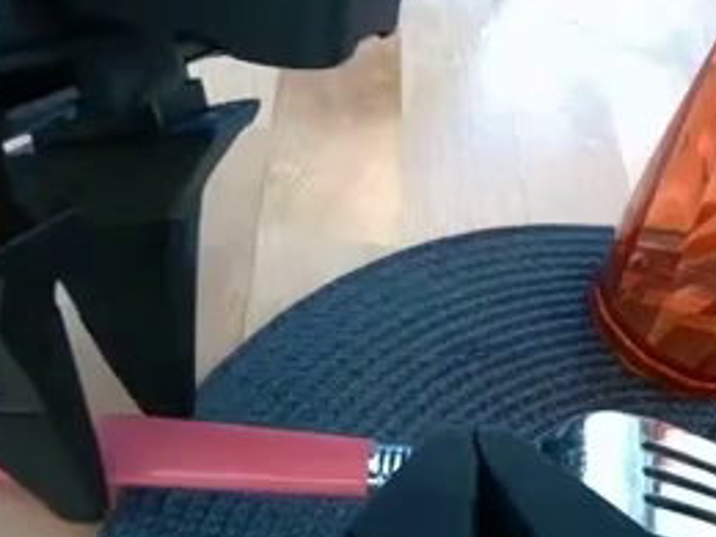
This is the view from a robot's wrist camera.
Which is nearer in depth, the spot at column 20, row 491 or the spot at column 565, row 150?
spot at column 20, row 491
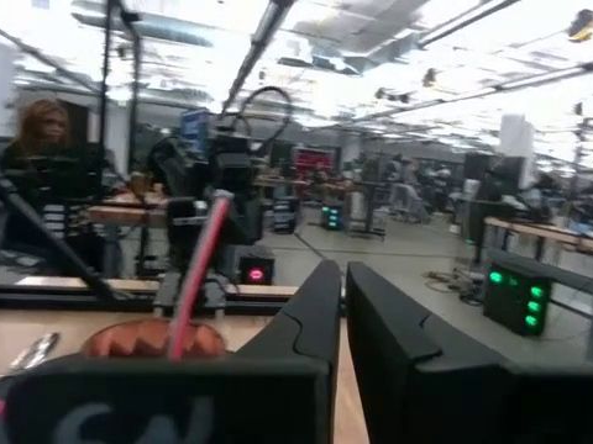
Which is nearer in depth, the spot at column 192, row 164 or the spot at column 475, row 111?
spot at column 192, row 164
